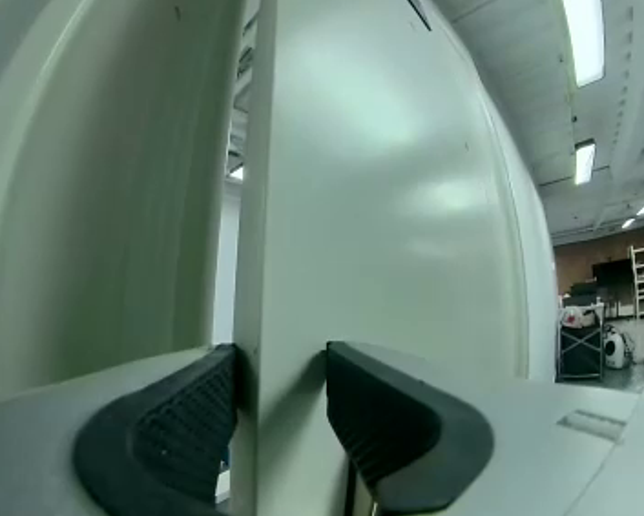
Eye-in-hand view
Q: Distance, the spot at column 349, row 181 to the spot at column 285, row 243? (Unit: inches) A rough figure will do.
A: 2
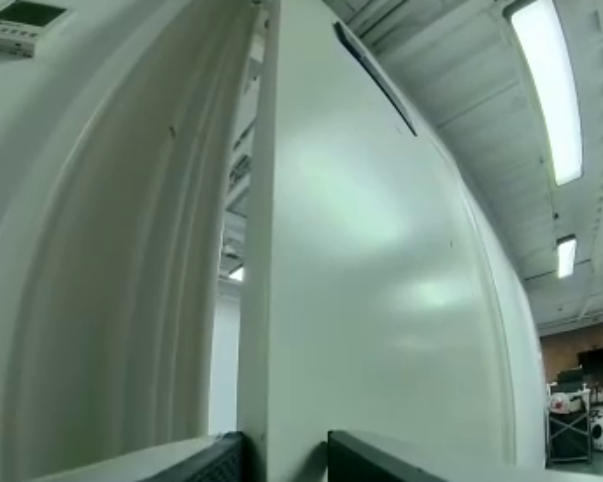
Q: Distance, the spot at column 139, row 130 to the spot at column 375, row 418? (Unit: inches) A rough figure will do.
A: 9
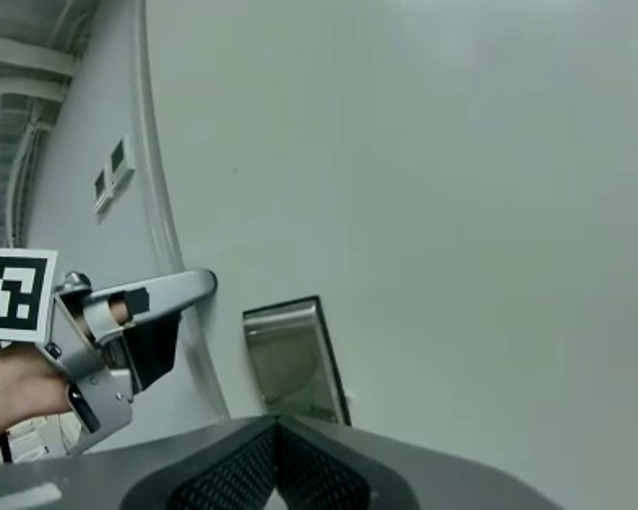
Q: Distance, the spot at column 473, row 163 to the spot at column 281, row 177? (Unit: inches) A rough figure will do.
A: 5
